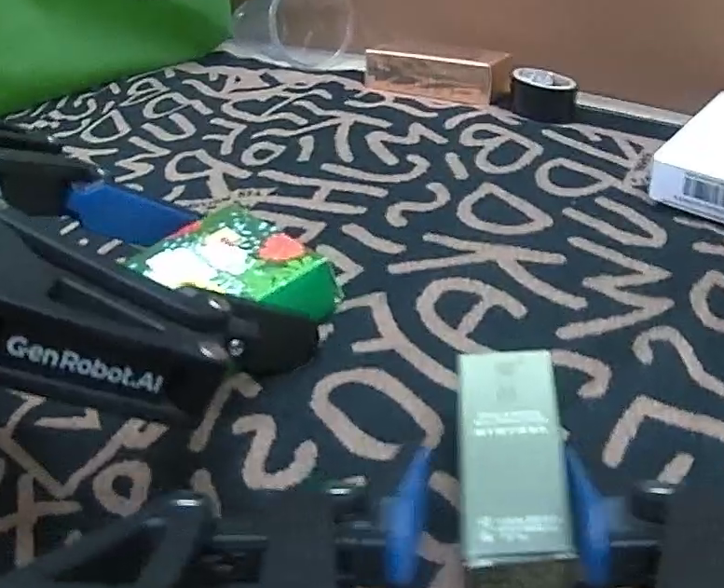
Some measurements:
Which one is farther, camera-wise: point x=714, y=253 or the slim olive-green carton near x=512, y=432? point x=714, y=253
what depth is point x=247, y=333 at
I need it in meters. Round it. 0.18
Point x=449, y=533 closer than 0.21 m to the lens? yes
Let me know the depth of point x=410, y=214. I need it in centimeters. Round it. 28
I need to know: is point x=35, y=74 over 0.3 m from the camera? yes
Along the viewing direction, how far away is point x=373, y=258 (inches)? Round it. 10
